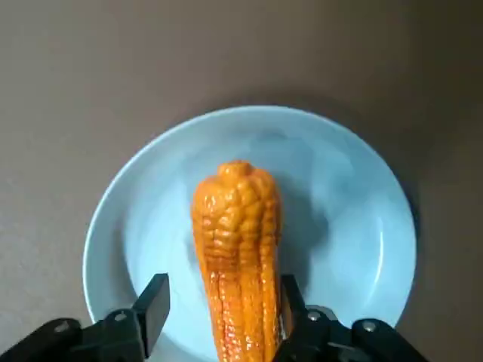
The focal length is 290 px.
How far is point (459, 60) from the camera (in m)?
0.170
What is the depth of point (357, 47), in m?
0.162
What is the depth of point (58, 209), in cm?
16.3
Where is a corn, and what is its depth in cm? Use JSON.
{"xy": [235, 209], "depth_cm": 11.8}
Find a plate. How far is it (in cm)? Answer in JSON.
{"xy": [348, 246], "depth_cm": 18.3}
